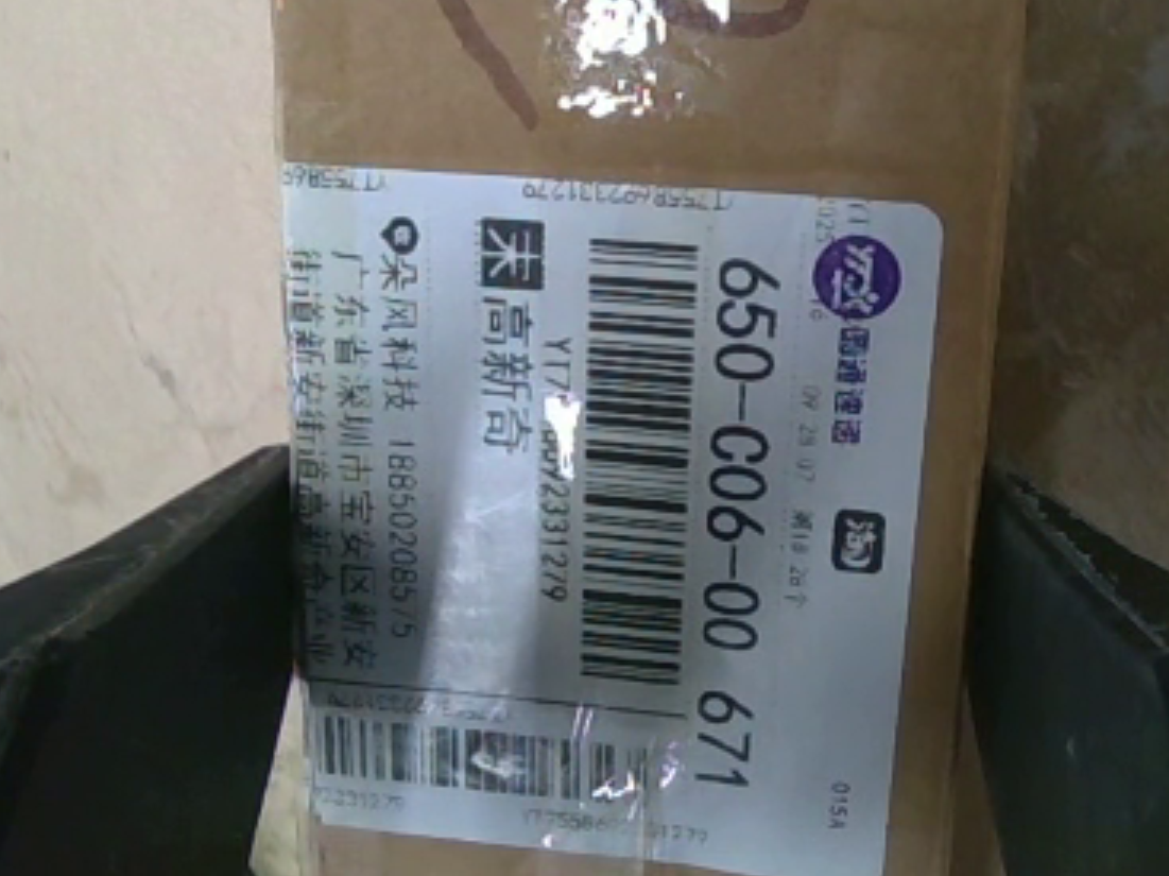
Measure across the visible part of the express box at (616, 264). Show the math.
True span ≈ 6.8 cm
Edge pixels: (285, 264), (998, 264)
Apparent span = 998 − 285 = 713 px
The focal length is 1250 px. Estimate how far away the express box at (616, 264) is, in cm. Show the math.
Depth = focal length × true span ÷ apparent span = 1250 × 6.8 ÷ 713 = 11.9 cm
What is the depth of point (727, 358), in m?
0.119
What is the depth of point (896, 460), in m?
0.119
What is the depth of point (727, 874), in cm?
13.0
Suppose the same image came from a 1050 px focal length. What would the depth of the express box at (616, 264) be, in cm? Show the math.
Depth = focal length × true span ÷ apparent span = 1050 × 6.8 ÷ 713 = 10.0 cm
